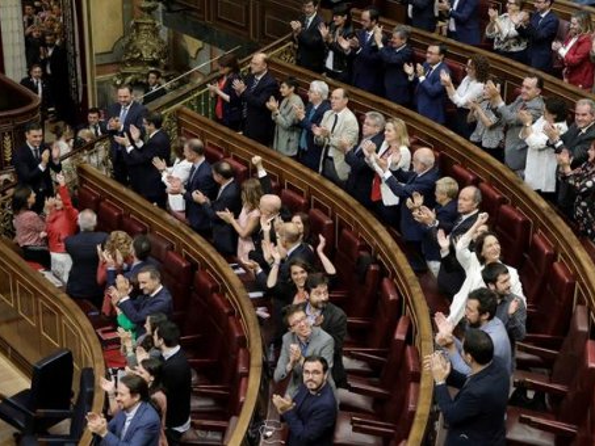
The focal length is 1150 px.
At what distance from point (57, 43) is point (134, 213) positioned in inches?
196

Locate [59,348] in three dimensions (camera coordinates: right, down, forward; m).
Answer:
(-1.17, 0.62, 5.73)

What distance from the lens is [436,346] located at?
14.1 ft

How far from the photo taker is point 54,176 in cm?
696

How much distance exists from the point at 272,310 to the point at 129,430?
1.42 meters

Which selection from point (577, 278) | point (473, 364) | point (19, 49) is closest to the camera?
point (473, 364)

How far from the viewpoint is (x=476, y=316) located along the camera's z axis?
12.0ft

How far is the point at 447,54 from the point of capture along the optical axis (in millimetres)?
6917

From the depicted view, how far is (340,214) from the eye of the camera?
18.2ft

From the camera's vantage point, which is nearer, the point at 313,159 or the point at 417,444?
the point at 417,444

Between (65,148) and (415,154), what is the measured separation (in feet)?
10.1

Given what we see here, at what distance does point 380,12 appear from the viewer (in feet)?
26.6

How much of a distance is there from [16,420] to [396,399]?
6.78 feet

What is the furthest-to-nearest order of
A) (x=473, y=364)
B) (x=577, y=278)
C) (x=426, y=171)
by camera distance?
(x=426, y=171)
(x=577, y=278)
(x=473, y=364)

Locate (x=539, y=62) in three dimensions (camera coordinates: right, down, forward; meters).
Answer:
(1.37, -0.91, 6.50)

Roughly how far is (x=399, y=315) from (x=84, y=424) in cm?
144

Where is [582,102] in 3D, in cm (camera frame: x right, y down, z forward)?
(126, -53, 503)

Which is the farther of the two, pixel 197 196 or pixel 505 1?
pixel 505 1

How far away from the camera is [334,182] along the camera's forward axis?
6111 mm

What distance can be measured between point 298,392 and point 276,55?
4367mm

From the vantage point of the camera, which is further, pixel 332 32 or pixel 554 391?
pixel 332 32

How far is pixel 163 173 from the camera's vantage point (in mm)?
6149

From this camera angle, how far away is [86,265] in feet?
18.6
